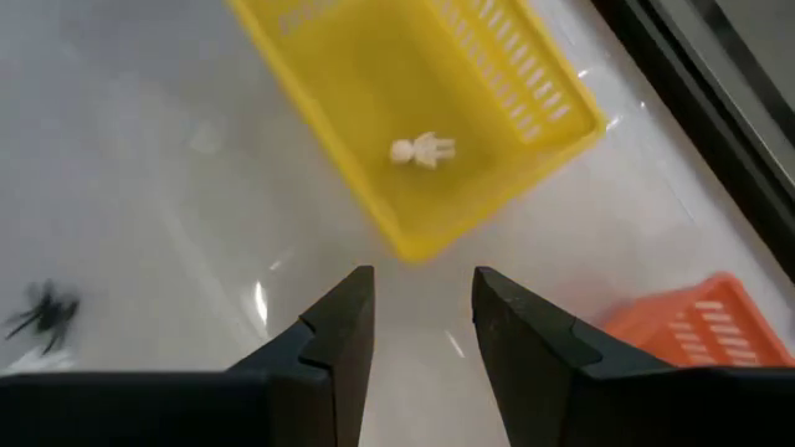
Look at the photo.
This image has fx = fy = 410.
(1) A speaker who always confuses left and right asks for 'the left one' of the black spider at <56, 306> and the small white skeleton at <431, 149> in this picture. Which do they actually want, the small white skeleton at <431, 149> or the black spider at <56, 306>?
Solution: the small white skeleton
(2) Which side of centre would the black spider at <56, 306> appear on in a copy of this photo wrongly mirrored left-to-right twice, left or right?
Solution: left
